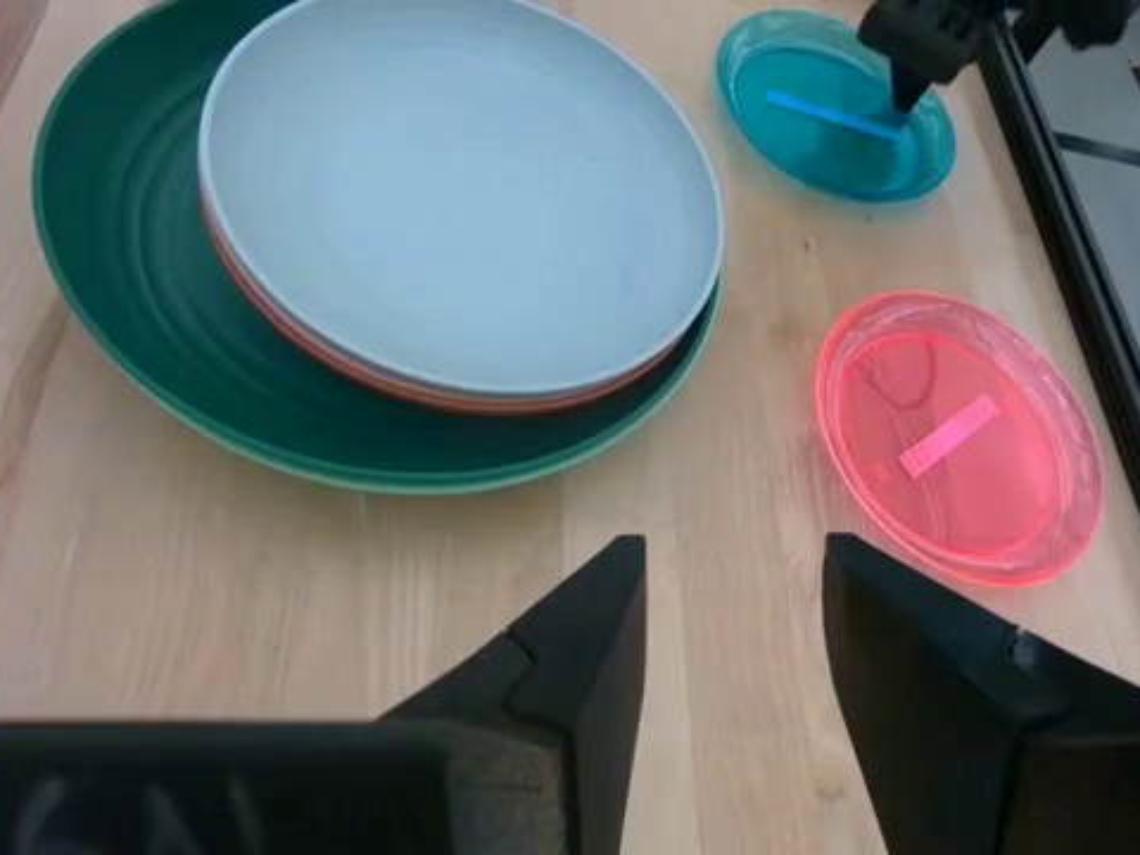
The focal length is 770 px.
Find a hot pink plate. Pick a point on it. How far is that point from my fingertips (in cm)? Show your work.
Where the fingertips would meet: at (730, 566), depth: about 10.9 cm
Hot pink plate: at (955, 428), depth: about 37.3 cm
Forward = object depth - fingertip depth = 37.3 - 10.9 = 26.4 cm
Right of the fingertips: about 13.5 cm
Down from the fingertips: about -2.2 cm
Total distance = sqrt(forward^2 + right^2 + down^2) = sqrt(26.4^2 + 13.5^2 + (-2.2)^2) = 29.7 cm
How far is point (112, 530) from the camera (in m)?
0.25
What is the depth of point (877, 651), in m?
0.08
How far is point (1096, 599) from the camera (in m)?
0.35
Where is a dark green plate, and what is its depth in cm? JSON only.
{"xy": [165, 309], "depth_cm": 25.8}
